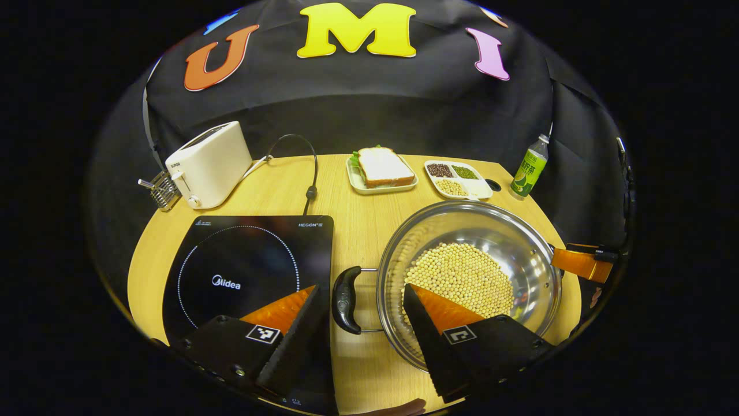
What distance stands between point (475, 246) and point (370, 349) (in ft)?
0.715

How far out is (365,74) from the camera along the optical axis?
382 mm

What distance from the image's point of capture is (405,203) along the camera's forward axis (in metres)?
0.352

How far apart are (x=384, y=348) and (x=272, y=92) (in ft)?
2.227

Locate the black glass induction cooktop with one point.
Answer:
(248,271)

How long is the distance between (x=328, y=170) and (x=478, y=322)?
0.432 meters

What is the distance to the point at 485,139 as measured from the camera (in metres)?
0.531

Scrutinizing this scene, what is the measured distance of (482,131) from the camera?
1.673 ft

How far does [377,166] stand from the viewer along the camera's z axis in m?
0.376

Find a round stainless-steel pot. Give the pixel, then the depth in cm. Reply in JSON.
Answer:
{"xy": [469, 277], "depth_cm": 20.7}

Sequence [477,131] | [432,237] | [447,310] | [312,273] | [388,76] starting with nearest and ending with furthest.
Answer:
[447,310] < [312,273] < [432,237] < [388,76] < [477,131]

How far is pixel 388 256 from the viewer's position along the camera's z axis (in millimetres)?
174

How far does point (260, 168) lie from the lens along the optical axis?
1.437 feet

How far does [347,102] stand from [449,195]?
0.397 m

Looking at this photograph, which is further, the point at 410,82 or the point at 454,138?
the point at 454,138

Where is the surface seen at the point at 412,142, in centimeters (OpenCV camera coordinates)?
(14.5, -24.8, 54.7)

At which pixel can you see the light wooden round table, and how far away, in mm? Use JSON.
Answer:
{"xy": [358, 231], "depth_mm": 295}

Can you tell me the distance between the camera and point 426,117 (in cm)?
48.1

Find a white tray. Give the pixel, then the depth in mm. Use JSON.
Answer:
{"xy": [376, 189], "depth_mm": 358}

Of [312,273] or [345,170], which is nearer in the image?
[312,273]

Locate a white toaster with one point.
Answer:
[209, 164]

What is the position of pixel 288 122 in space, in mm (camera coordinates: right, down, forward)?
(-237, -299, 459)
